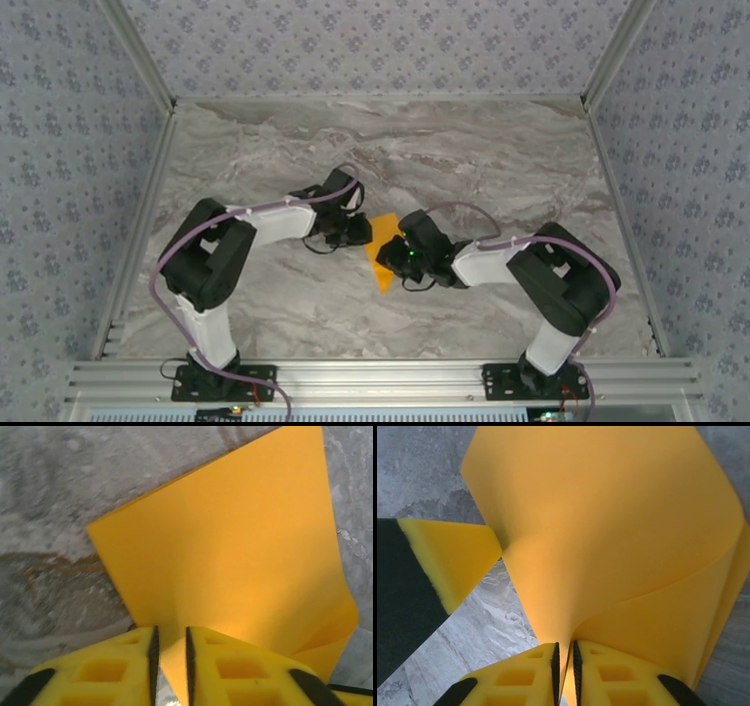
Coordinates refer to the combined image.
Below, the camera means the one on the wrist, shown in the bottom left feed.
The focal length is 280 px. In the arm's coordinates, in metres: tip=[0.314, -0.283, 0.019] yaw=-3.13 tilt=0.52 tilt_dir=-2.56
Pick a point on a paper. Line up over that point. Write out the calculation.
Paper: pixel (235, 530)
Spot straight below the gripper: (168, 637)
Gap right in the image ≈ 0.025 m
Gap up in the image ≈ 0.037 m
Image right, in the arm's axes = (cos(yaw), sin(yaw)) = (cos(-3.13), sin(-3.13)) = (-1.000, -0.012)
Image up, in the arm's axes = (-sin(yaw), cos(yaw)) = (0.012, -1.000)
Move = gap right × image right + gap up × image up = 0.025 × (-1.000, -0.012) + 0.037 × (0.012, -1.000) = (-0.025, -0.037) m
Goal = tip + move = (0.314, -0.283) + (-0.025, -0.037) = (0.289, -0.320) m
Length of the move = √((-0.025)² + (-0.037)²) = 0.045 m
Already lined up (within 0.02 m)? 0.045 ≥ 0.02, so no
